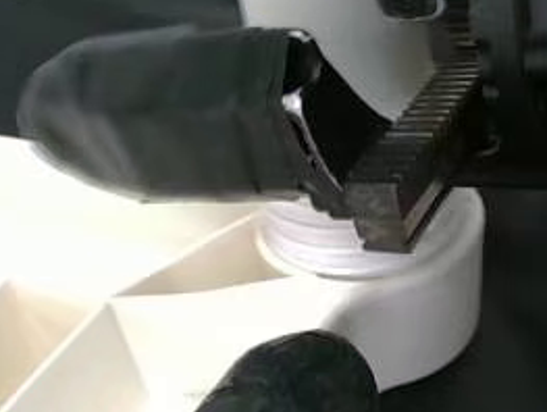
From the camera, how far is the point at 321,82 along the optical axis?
123 millimetres

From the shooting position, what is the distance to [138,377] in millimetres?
179

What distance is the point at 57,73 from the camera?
14.6cm

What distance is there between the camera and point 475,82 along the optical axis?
127 mm

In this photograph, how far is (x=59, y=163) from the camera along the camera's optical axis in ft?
0.497

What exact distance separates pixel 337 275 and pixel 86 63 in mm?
63

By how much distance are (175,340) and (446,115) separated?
0.081 meters

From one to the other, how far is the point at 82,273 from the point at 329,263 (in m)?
0.078

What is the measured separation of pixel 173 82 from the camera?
0.130m

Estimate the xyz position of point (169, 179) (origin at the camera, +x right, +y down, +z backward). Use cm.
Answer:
(-1.6, -0.4, -13.7)

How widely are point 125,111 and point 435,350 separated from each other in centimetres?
9.3

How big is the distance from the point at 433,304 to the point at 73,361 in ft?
0.243

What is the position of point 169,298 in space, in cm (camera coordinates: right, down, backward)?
(-2.1, 1.9, -17.4)

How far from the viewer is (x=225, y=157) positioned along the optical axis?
0.419 ft

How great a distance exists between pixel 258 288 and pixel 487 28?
0.243 ft

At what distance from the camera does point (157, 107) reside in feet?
0.428

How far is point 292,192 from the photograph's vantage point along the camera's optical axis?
12.9 centimetres

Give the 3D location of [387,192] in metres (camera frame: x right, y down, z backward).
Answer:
(0.015, -0.002, -0.111)
